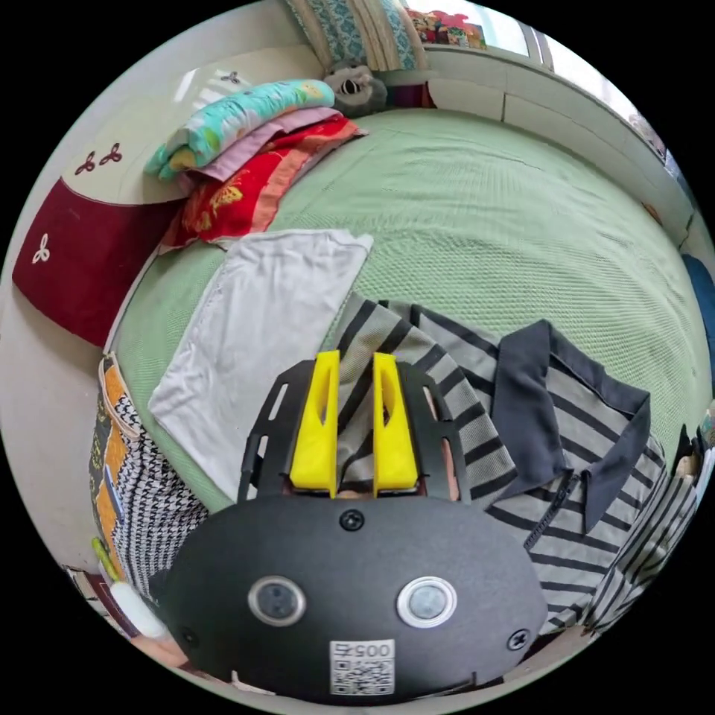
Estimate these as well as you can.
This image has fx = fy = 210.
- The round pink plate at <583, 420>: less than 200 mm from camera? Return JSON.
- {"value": null}
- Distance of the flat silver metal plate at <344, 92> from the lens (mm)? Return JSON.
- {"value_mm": null}
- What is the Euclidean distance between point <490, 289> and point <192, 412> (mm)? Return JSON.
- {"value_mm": 460}
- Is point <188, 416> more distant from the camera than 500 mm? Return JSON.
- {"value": false}
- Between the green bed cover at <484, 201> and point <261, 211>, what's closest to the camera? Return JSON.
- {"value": "green bed cover at <484, 201>"}
